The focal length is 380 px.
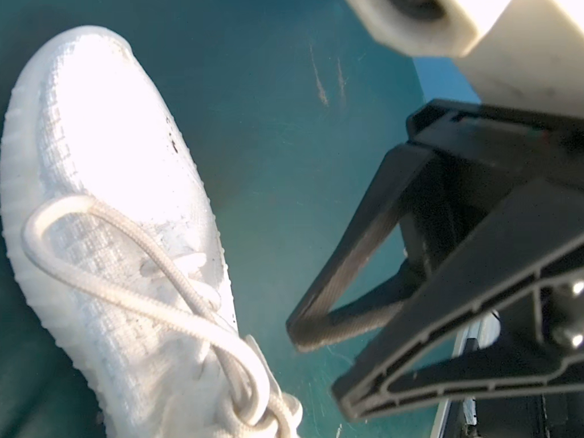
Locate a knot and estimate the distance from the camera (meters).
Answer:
(257, 425), 0.114 meters

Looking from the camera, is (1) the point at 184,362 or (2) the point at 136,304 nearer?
(2) the point at 136,304

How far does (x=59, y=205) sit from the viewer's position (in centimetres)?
10.4

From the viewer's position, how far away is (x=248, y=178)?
0.247 m

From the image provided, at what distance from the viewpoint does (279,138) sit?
28.4 cm

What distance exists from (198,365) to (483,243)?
0.093m

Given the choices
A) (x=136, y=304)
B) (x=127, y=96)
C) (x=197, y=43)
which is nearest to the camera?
(x=136, y=304)

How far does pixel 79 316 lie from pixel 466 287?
0.390 feet

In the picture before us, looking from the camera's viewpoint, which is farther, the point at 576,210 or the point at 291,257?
the point at 291,257

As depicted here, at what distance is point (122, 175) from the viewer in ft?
0.436

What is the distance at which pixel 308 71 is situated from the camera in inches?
13.35

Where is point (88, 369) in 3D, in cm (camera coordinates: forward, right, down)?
(12.3, -7.2, 5.0)

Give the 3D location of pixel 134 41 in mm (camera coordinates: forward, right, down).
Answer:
(189, -82, -85)

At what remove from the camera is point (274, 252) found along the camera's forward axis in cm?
25.7

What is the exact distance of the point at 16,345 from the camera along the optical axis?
4.72 inches

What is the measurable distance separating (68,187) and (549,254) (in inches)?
5.46

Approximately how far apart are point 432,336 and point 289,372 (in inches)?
5.82

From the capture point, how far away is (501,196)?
0.452 ft
